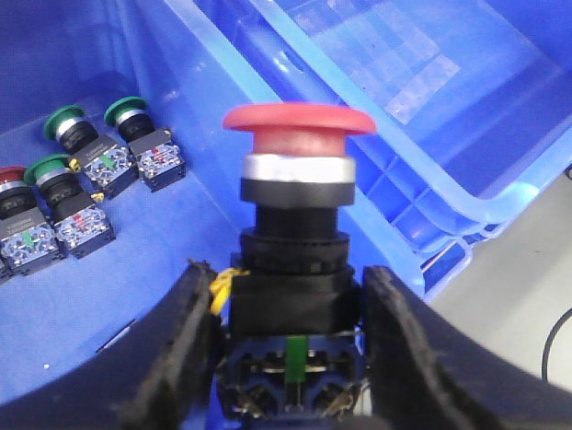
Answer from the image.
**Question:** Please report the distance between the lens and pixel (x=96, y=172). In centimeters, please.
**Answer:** 36.1

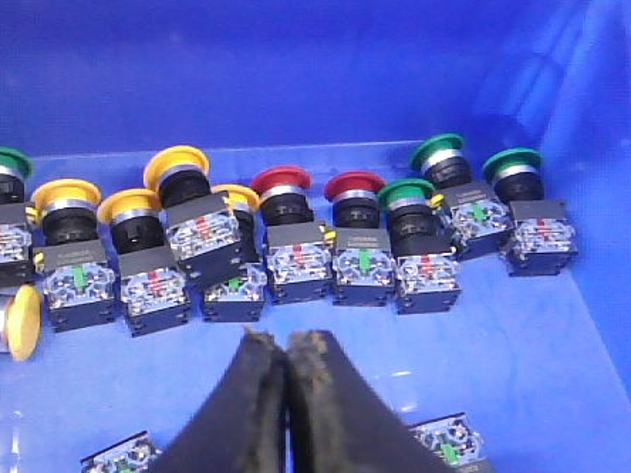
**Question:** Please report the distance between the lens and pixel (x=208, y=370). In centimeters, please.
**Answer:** 38.0

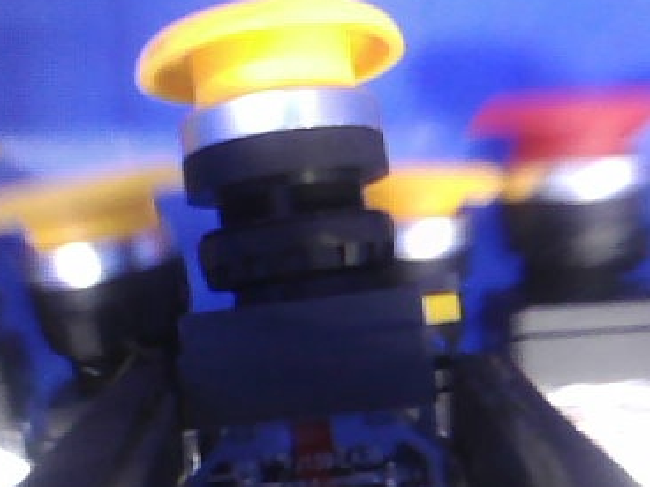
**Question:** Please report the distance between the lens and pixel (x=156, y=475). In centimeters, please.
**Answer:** 9.2

